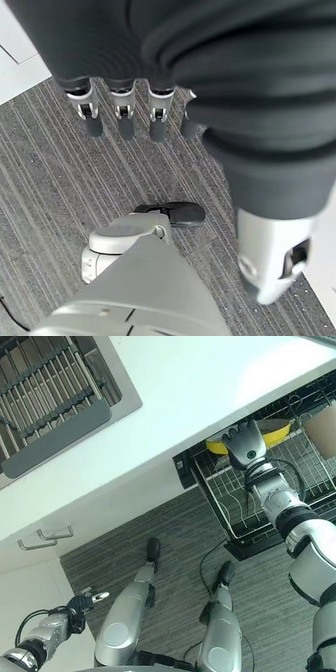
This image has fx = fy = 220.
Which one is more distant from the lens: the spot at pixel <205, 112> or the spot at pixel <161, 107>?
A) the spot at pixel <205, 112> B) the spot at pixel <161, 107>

B

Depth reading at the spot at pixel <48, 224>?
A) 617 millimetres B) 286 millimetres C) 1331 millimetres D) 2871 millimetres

A

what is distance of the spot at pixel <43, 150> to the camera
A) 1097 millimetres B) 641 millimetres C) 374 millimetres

B

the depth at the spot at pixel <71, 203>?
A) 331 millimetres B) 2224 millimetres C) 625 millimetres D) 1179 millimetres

C

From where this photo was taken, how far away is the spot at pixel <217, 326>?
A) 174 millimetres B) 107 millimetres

B

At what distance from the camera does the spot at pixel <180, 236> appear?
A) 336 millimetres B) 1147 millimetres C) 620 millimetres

C

